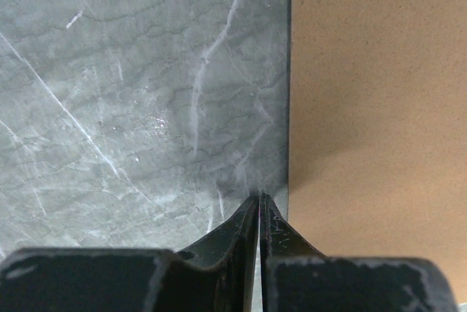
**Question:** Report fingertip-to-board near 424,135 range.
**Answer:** about 8.5 cm

